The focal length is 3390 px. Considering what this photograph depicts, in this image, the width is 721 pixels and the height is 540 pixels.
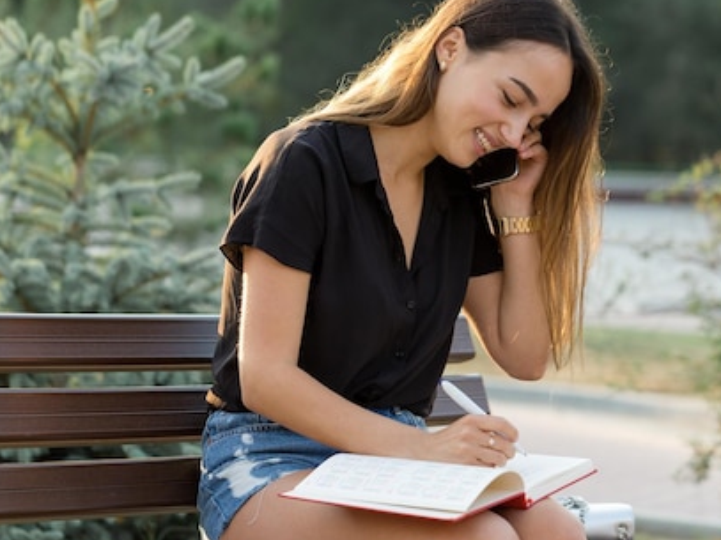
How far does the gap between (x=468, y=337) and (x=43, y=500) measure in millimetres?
1778

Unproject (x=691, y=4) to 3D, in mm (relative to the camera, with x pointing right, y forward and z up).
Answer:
(7406, 75813, 5941)

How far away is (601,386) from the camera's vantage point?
18468 mm

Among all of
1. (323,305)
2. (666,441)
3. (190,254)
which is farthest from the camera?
(666,441)

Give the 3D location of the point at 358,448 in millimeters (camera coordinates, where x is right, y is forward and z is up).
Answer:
(-3, 5856, -309)

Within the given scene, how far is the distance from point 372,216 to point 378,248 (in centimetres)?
6

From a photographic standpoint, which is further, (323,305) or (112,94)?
(112,94)

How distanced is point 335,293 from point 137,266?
9.88 feet

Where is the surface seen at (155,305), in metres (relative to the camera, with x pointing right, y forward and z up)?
(-0.55, 9.16, -0.10)

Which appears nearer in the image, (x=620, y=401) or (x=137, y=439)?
(x=137, y=439)

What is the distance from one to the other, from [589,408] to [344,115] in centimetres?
1170

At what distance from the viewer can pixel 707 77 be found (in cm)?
7693

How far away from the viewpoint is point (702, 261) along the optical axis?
11070 mm

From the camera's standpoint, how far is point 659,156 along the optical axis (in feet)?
261

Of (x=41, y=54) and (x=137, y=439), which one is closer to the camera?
(x=137, y=439)

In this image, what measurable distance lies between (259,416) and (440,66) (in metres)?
0.73

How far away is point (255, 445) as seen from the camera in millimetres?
6094

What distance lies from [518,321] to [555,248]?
0.17 metres

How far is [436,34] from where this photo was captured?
20.3 feet

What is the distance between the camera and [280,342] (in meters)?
5.86

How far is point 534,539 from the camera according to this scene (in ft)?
18.4

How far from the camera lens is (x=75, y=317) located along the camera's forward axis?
6612 mm

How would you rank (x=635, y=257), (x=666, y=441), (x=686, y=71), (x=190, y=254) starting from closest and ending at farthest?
(x=190, y=254) → (x=666, y=441) → (x=635, y=257) → (x=686, y=71)
